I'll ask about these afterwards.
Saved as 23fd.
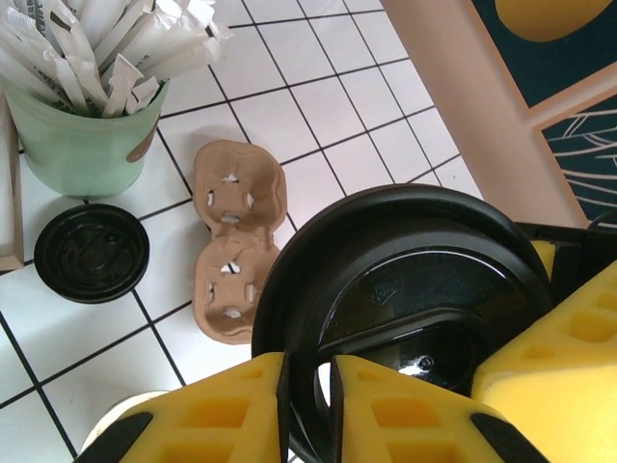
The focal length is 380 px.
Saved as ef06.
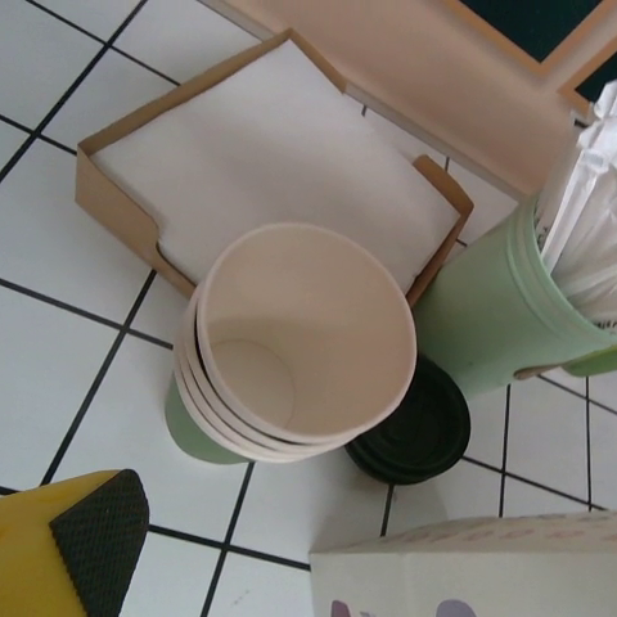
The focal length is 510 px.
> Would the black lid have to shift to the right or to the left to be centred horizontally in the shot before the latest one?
left
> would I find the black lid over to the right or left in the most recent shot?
right
